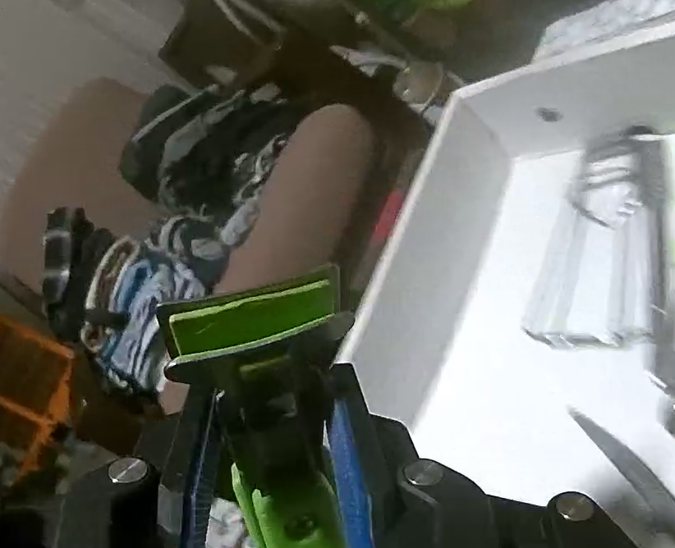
Input: Give me the range from the camera to the spot at pixel (388, 269).
Output: 41.1 centimetres
Input: What's the camera depth reading for the spot at pixel (573, 94)?
Output: 37.2 centimetres
Input: i need the depth for the spot at pixel (312, 391)
Output: 11.9 centimetres
Input: Okay, the spot at pixel (213, 2) versus the spot at pixel (461, 281): which one's closer to the camera?
Output: The spot at pixel (461, 281)
Input: Tell me the distance from the viewpoint to the spot at pixel (272, 432).
Output: 11.9 centimetres
Input: What's the depth of the spot at pixel (245, 435) in this frame?
Output: 11.8 centimetres
